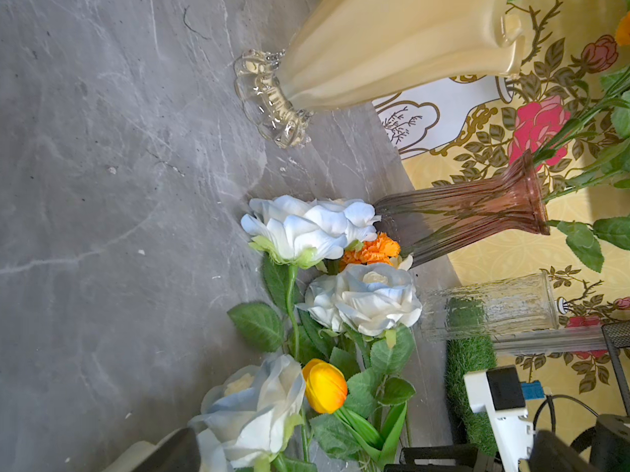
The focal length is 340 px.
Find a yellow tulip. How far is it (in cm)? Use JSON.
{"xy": [324, 387], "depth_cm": 27.0}
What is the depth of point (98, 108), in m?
0.211
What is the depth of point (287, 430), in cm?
22.5
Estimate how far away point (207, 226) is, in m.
0.260
